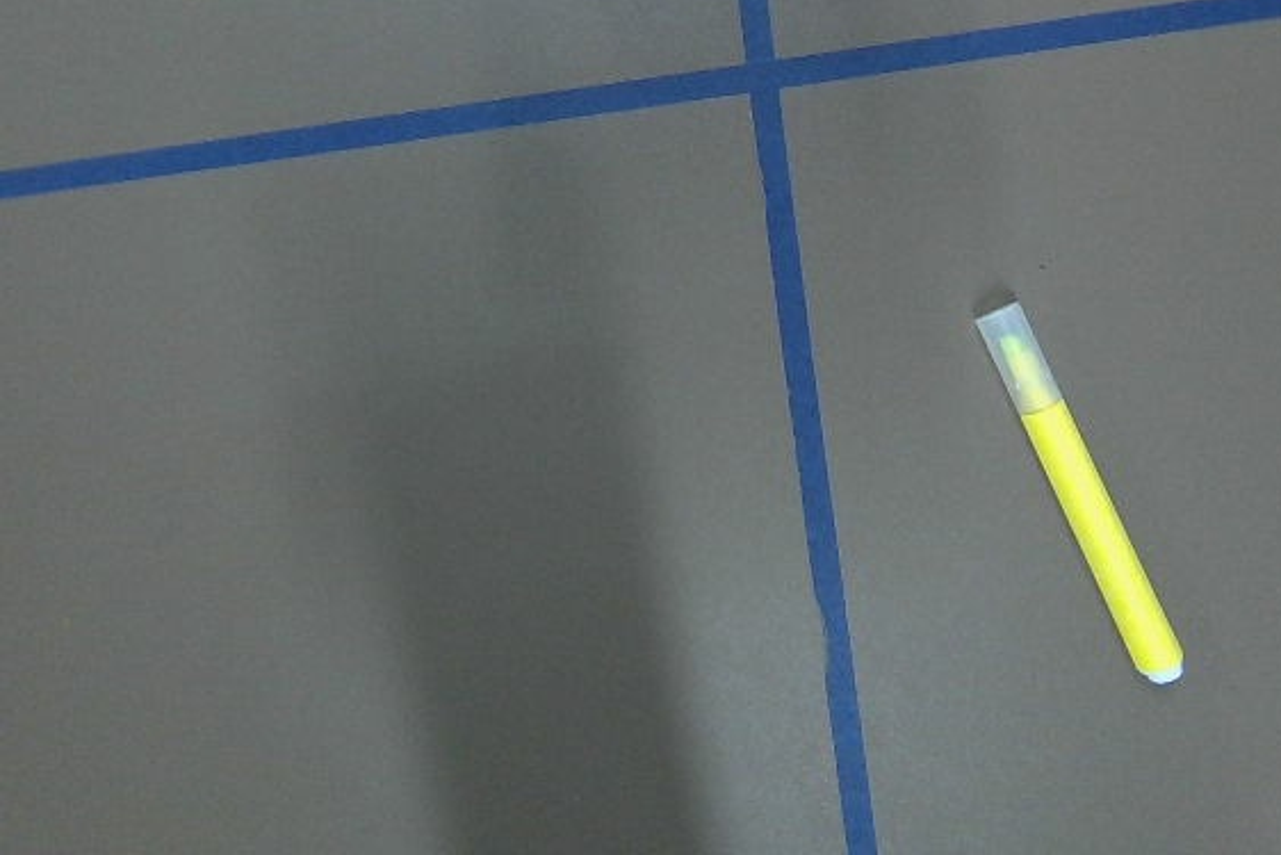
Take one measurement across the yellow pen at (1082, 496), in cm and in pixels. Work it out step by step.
True size: about 13.8 cm
Opposite edges: (996, 312), (1169, 681)
Size in pixels = sqrt((1169 - 996)^2 + (681 - 312)^2) = 408 px
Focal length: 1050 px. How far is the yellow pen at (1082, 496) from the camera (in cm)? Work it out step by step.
Depth = focal length * true size / size in pixels = 1050 * 13.8 / 408 = 35.5 cm
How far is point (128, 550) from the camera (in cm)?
36.1
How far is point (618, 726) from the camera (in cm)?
35.9
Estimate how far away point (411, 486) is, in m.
0.359
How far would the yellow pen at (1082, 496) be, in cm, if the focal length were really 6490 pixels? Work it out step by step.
Depth = focal length * true size / size in pixels = 6490 * 13.8 / 408 = 219.5 cm
